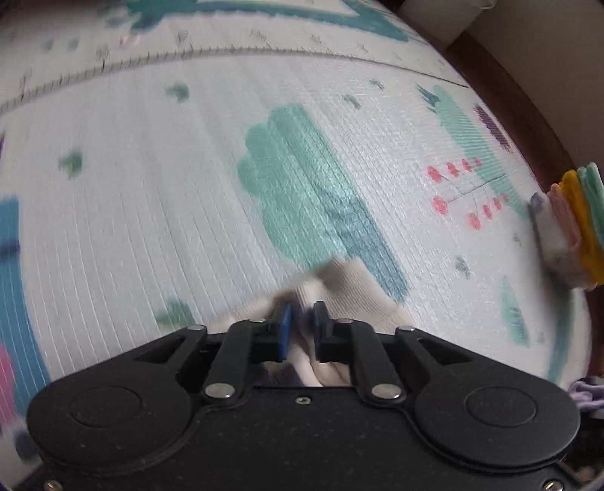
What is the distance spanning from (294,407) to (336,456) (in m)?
0.017

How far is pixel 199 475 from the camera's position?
3.4 centimetres

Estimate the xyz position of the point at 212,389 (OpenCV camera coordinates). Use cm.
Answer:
(-2.2, 3.4, 5.8)

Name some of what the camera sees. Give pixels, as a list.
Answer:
- play mat [151, 212]

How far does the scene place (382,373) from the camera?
6.7cm

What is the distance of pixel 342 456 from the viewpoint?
41mm

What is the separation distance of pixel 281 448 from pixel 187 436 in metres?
0.019

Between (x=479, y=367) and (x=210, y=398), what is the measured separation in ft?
0.231

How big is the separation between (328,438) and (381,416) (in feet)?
0.043

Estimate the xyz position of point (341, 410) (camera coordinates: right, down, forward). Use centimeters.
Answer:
(0.8, 3.7, 5.4)

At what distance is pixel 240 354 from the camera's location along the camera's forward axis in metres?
0.077

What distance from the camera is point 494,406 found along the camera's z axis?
4.6 centimetres

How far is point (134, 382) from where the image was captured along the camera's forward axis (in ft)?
0.179

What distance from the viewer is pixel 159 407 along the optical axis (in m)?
0.048

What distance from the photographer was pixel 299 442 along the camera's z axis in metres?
0.045
